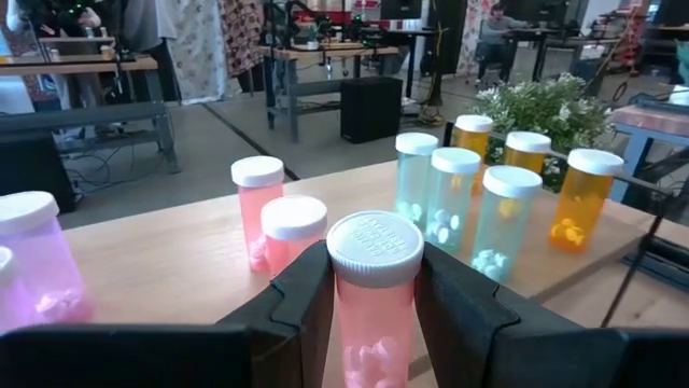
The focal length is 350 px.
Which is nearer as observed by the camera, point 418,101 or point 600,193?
point 600,193

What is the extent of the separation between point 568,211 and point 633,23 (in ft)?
21.332

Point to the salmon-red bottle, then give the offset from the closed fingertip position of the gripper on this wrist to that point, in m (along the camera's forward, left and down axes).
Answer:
(373,291), offset (-0.017, 0.003, 0.006)

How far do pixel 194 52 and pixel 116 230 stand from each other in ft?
16.453

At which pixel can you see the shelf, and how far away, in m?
(194, 243), 0.227 m

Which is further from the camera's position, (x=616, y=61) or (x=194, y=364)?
(x=616, y=61)

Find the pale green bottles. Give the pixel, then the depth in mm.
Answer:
[452,194], 202 mm

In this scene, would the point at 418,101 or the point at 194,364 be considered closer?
the point at 194,364

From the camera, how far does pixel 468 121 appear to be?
10.81 inches

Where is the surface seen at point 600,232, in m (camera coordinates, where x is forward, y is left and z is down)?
(0.247, -0.181, 0.025)

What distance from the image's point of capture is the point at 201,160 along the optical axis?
294.1 centimetres

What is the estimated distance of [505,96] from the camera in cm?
42.5

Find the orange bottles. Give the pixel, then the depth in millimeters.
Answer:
[582, 199], 209 millimeters

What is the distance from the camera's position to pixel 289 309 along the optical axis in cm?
6.3

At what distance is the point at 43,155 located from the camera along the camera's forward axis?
2.022 metres

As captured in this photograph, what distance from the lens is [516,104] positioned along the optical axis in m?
0.411

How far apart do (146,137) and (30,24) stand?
3.259ft

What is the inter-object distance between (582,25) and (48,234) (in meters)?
6.525

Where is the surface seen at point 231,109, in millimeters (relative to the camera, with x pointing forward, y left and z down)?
(4602, 1517, -1156)

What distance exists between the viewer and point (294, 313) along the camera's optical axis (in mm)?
62

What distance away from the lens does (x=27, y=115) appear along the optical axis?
86.71 inches
